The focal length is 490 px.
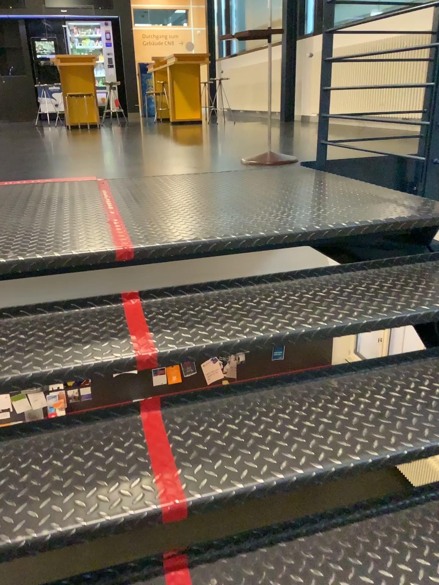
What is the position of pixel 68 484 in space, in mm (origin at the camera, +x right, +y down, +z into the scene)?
(-302, 399, 978)

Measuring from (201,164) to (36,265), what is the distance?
1.66 metres

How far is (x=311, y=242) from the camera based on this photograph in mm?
1569

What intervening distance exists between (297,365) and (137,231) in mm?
638

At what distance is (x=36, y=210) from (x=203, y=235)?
0.71m

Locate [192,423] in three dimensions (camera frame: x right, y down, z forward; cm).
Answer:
(-6, 32, 115)

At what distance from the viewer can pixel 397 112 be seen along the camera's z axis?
7.59 feet

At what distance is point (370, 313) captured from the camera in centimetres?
131

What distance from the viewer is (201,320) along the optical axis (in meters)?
1.29

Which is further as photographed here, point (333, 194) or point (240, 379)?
point (333, 194)

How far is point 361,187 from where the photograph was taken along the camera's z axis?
2002mm

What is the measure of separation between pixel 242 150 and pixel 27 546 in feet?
8.82

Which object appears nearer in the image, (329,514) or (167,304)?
(329,514)

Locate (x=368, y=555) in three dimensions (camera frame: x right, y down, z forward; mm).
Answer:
(311, 559, 1010)

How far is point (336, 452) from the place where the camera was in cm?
105

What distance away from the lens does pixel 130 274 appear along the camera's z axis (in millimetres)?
2408

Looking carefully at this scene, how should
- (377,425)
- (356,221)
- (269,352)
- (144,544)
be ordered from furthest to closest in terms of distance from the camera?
(356,221) > (269,352) > (377,425) > (144,544)

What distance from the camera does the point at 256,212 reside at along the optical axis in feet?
5.53

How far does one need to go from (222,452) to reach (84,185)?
1.53m

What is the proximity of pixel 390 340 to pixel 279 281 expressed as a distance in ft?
1.25

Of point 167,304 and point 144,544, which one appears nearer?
point 144,544

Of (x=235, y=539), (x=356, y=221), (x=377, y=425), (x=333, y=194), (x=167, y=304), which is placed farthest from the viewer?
(x=333, y=194)

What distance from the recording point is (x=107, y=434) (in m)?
1.12
